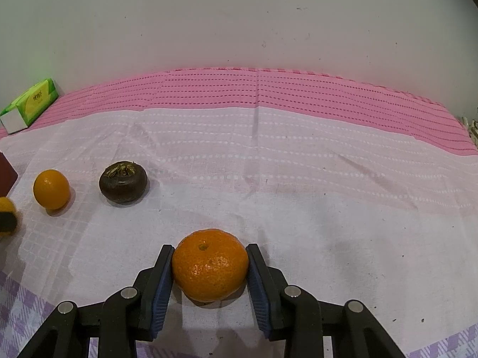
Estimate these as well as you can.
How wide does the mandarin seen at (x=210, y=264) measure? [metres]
about 0.036 metres
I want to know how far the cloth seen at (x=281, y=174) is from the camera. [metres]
about 0.163 metres
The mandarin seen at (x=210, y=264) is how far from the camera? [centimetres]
about 9.3 centimetres
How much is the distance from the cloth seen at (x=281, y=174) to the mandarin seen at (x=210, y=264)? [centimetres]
about 10.0 centimetres
